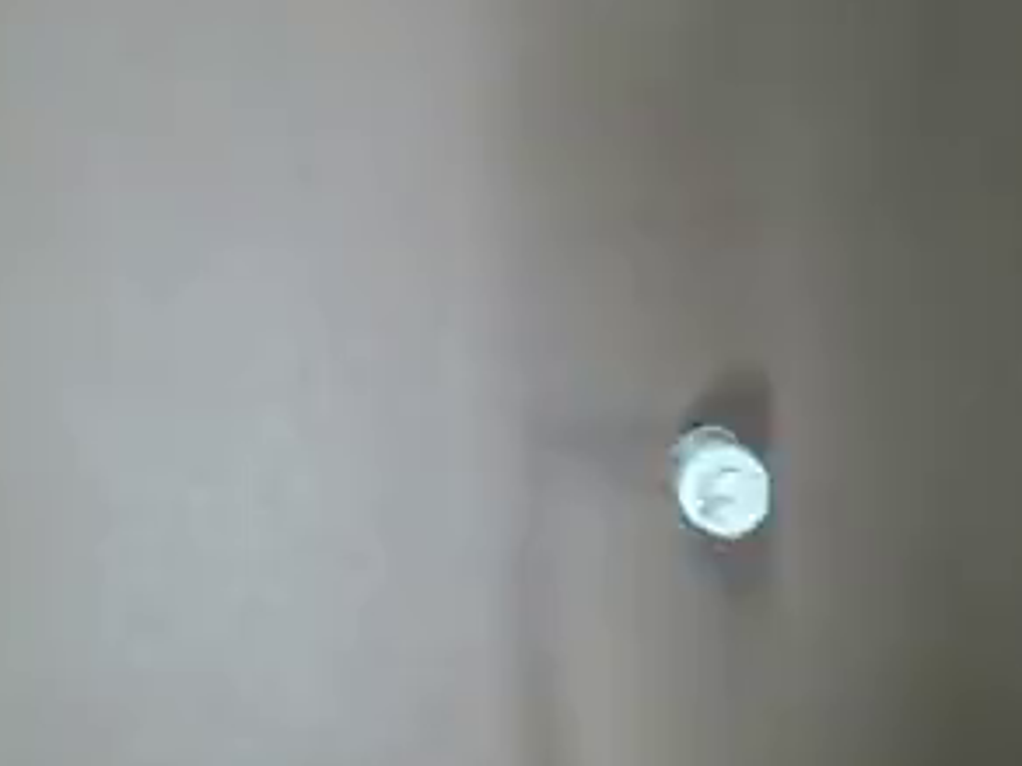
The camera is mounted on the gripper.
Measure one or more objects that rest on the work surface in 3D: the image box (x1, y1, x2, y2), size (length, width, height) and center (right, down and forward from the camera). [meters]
- small white cylinder: [672, 427, 774, 542]; [0.036, 0.033, 0.050]; [0.081, 0.037, 0.533] m

